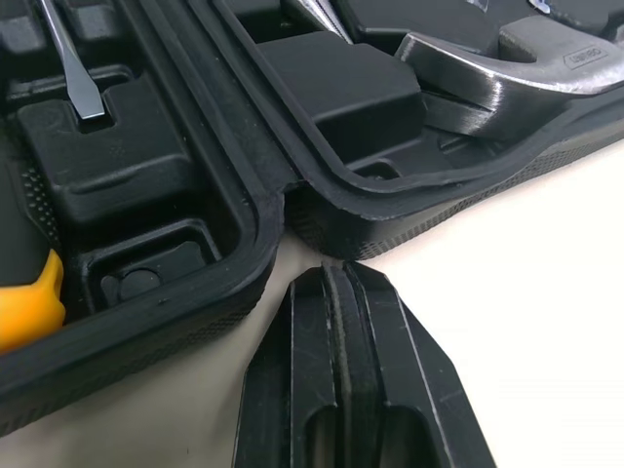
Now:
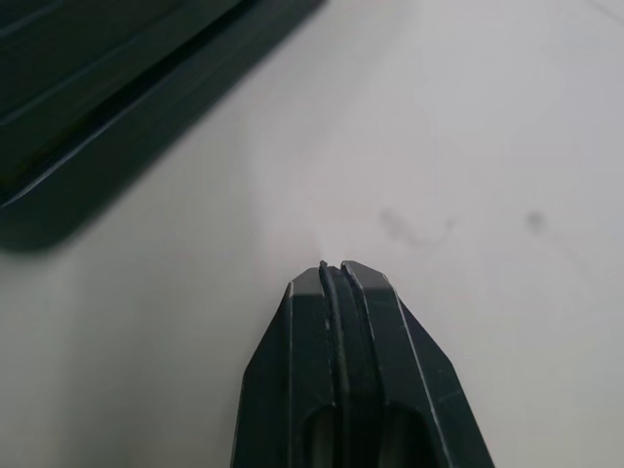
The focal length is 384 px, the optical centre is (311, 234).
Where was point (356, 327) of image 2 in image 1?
on the gripper
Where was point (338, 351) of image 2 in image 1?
on the gripper
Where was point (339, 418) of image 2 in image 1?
on the gripper
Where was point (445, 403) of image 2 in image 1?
on the gripper
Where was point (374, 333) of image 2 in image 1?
on the gripper
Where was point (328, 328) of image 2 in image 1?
on the gripper
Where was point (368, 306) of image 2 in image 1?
on the gripper
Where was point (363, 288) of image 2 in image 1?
on the gripper
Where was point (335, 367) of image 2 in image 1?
on the gripper
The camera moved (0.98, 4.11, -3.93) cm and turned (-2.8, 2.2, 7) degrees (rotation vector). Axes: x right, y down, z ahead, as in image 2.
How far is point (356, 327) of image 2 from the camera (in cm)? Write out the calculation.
Match in image 1: it moves with the camera, so can't triangulate
Depth ~ 6.5 cm
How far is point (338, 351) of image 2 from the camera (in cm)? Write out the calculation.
Match in image 1: it moves with the camera, so can't triangulate
Depth ~ 6.2 cm
